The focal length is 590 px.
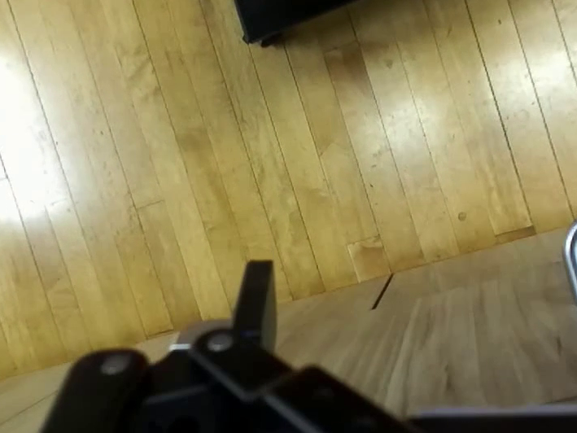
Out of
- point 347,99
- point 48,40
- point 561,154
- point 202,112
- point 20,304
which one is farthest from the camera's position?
point 20,304

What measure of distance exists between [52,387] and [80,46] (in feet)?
1.921

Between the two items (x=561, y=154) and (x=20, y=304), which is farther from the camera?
(x=20, y=304)

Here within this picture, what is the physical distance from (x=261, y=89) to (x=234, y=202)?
0.197 m

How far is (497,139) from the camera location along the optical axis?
89.6 centimetres

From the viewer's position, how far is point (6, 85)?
1129mm

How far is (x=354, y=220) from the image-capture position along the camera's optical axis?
0.971 meters

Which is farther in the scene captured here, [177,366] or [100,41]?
[100,41]

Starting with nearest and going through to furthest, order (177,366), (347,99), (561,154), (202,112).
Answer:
(177,366) → (561,154) → (347,99) → (202,112)

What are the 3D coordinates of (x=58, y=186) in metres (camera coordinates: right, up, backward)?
(-0.422, 0.055, -1.121)

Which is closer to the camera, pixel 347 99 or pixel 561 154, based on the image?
pixel 561 154

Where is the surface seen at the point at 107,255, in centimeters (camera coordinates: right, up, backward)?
(-32.8, -7.2, -110.7)

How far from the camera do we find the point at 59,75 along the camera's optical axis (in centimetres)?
109.5

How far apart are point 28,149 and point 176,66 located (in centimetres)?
33.3

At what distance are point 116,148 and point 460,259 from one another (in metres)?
0.625

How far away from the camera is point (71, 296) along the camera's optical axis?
113.7 cm

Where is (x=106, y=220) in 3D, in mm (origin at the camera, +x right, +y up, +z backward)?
(-329, -8, -1100)

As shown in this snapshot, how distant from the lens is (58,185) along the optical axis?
3.675 ft

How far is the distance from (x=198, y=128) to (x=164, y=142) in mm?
68

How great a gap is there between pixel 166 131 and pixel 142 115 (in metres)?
0.053

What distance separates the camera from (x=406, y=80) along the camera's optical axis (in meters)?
0.925

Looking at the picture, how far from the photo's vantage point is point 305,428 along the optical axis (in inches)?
3.29

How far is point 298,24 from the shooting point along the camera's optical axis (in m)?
0.889
